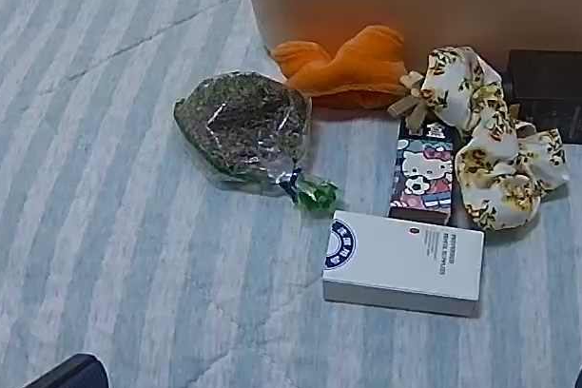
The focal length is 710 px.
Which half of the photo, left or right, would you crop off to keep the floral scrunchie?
left
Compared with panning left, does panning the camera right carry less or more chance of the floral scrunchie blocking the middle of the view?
more
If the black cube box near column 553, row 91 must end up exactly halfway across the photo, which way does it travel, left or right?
left
